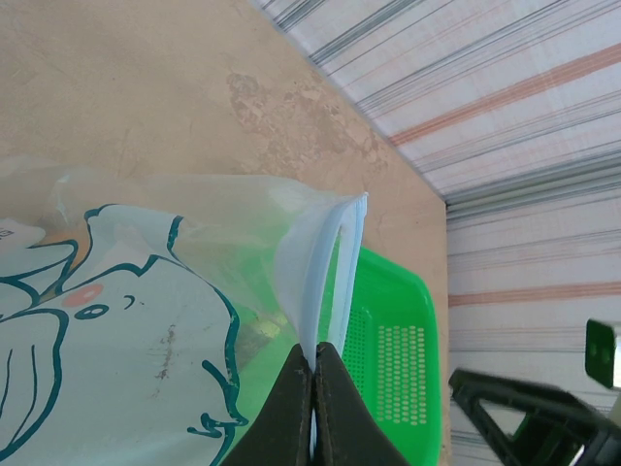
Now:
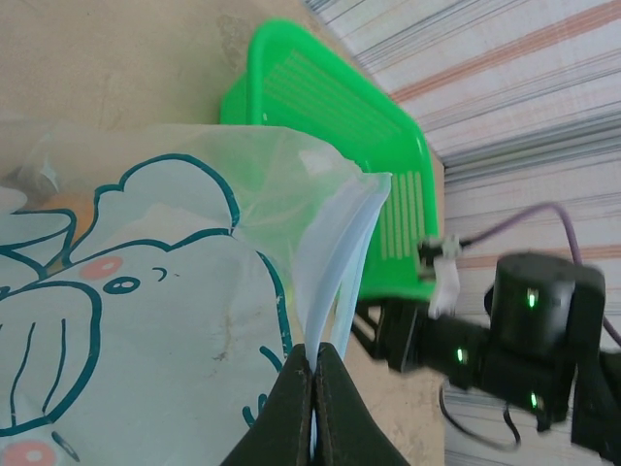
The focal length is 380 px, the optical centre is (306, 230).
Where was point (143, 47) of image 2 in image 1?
[159, 104]
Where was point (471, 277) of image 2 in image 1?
[475, 313]
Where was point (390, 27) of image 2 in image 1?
[387, 78]
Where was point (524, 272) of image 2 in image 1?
moved
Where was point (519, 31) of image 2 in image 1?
[508, 80]
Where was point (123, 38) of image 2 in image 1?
[143, 97]
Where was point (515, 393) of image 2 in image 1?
moved
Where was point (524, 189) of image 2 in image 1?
[524, 226]
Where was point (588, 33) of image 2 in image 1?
[572, 82]
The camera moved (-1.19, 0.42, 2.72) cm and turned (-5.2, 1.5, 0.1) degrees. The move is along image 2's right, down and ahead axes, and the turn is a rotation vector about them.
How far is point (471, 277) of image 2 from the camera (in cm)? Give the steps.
Match in image 1: (475, 313)
Lens distortion: small
Corrected for the turn = (475, 313) rotated by (5.2, -1.5, -0.1) degrees = (461, 276)
Disparity in x = 461 - 471 = -10 px
Pixels from centre = 461 - 306 = 155 px
Depth = (focal length * move right - pixels from centre * move ahead) / disparity = (380 * (-1.19) - 155 * 2.72) / (-10) = (-452.2 - 421.6) / (-10) = -873.8 / (-10) = 87.4 cm
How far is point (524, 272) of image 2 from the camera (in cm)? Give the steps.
Match in image 1: it moved, so can't triangulate
Depth by eye ≈ 27.1 cm
